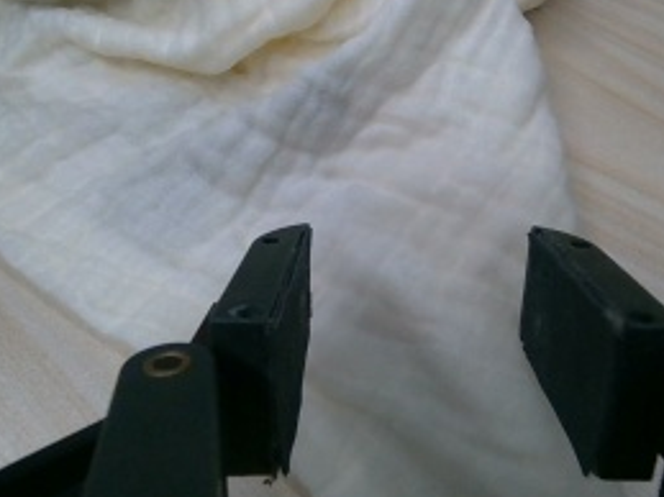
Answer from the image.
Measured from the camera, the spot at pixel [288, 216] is 13 cm away.
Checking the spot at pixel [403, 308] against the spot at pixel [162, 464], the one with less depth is the spot at pixel [162, 464].
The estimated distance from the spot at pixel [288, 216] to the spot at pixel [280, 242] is 4 cm.
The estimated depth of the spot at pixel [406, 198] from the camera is 12 cm.
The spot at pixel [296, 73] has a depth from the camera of 14 cm.
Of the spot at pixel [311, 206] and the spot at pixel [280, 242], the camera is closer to the spot at pixel [280, 242].
